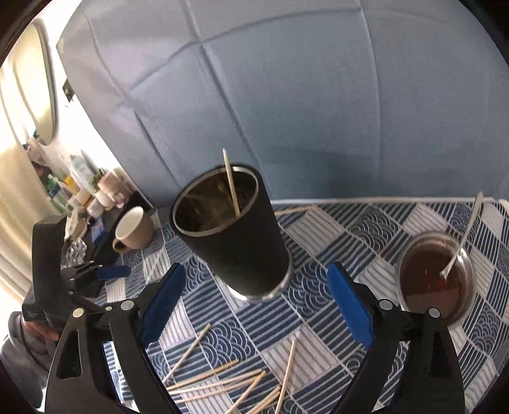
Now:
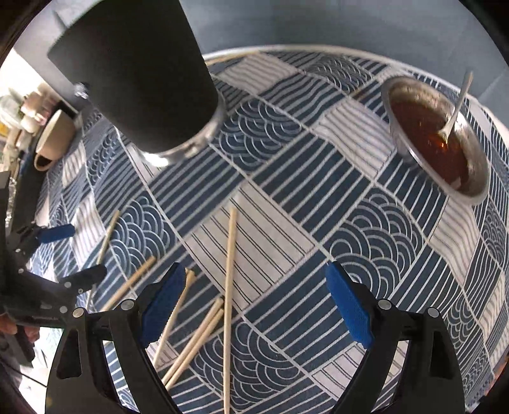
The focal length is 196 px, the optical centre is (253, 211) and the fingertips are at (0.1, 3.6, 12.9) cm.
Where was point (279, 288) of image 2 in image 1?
[314, 382]
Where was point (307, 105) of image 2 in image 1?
[348, 267]
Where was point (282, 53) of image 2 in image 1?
[335, 209]
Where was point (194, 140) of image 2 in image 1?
[271, 291]
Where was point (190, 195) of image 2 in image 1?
[267, 327]
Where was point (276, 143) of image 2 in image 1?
[324, 299]
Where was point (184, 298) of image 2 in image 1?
[257, 384]
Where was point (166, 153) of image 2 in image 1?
[251, 297]
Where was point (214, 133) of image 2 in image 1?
[285, 286]
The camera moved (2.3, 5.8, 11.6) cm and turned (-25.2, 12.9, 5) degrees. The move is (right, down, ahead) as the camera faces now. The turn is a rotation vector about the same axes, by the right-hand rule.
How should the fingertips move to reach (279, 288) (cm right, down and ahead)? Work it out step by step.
In image 1: (314, 382)
Lens distortion: too large to triangulate
Depth ≈ 13.0 cm
Right of the camera ≈ 1.8 cm
Down from the camera ≈ 5.4 cm
From the fingertips = (right, down, depth) − fingertips = (1.8, 5.4, 13.0) − (0.1, 3.6, 12.9) = (1.7, 1.8, 0.1) cm
Between the fingers? maybe
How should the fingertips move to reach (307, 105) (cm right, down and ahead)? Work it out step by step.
In image 1: (348, 267)
Lens distortion: too large to triangulate
Depth ≈ 17.0 cm
Right of the camera ≈ 5.4 cm
Down from the camera ≈ -10.6 cm
From the fingertips = (right, down, depth) − fingertips = (5.4, -10.6, 17.0) − (0.1, 3.6, 12.9) = (5.3, -14.2, 4.1) cm
Between the fingers? no
